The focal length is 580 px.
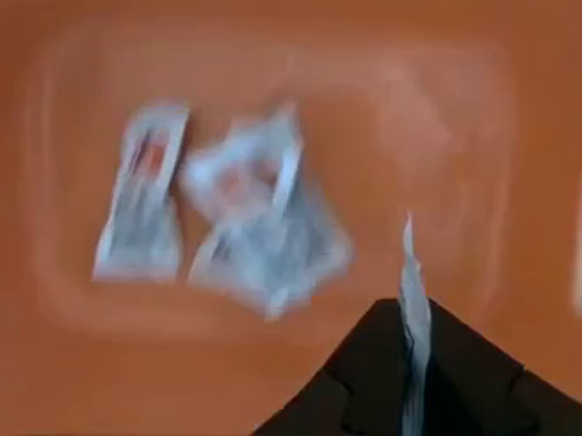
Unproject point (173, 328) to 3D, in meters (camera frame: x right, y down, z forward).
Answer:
(-0.045, 0.043, 0.229)

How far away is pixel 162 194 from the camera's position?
0.215 m

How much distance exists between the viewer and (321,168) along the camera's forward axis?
21.3 centimetres

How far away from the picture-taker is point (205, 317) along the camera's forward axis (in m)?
0.227

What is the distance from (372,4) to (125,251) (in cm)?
12.5

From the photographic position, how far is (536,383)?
0.222 feet

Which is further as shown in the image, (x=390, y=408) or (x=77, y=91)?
(x=77, y=91)

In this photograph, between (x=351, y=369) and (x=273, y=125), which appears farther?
(x=273, y=125)

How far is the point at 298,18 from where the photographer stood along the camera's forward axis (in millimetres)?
198

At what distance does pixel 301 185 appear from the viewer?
21.3 centimetres

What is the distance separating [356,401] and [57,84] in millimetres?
189

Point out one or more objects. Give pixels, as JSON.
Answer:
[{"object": "thin white packet", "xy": [406, 282]}]

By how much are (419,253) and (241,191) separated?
7.1 centimetres

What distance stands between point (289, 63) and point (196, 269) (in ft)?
0.277

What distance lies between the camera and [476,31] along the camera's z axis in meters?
0.193

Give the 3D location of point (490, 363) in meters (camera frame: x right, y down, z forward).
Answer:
(0.026, 0.019, 0.073)

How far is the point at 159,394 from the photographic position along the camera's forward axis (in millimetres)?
214
